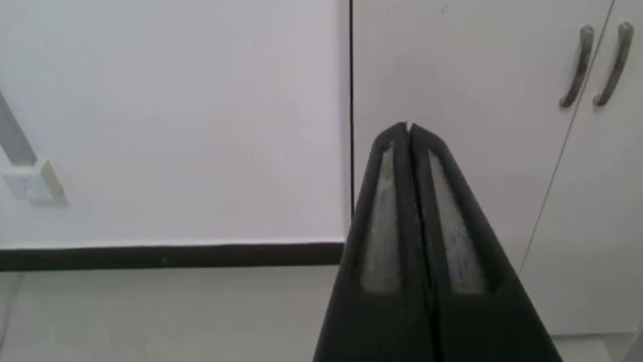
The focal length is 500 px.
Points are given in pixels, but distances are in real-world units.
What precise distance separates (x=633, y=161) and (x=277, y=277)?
710mm

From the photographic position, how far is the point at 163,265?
1063mm

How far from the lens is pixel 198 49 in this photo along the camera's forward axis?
0.739 metres

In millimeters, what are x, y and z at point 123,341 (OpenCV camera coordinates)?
(-361, 295, 975)

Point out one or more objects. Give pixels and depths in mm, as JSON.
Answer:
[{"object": "white cabinet", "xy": [491, 111], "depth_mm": 481}]

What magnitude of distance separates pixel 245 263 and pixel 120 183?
0.958 feet

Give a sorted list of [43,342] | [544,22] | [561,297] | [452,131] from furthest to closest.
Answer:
[43,342], [561,297], [452,131], [544,22]

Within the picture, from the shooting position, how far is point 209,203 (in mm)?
957

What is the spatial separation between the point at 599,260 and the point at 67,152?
0.846 m

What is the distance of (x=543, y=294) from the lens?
70.5 centimetres

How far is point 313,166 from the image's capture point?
89.0cm

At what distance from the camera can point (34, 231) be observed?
1.019 meters

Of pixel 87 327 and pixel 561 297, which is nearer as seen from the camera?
pixel 561 297

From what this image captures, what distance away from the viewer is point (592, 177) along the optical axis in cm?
54.6

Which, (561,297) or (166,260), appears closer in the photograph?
(561,297)

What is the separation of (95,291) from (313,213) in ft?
1.530

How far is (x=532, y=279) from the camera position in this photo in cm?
68.1

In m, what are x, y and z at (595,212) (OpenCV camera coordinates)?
(0.335, 0.038, 0.587)
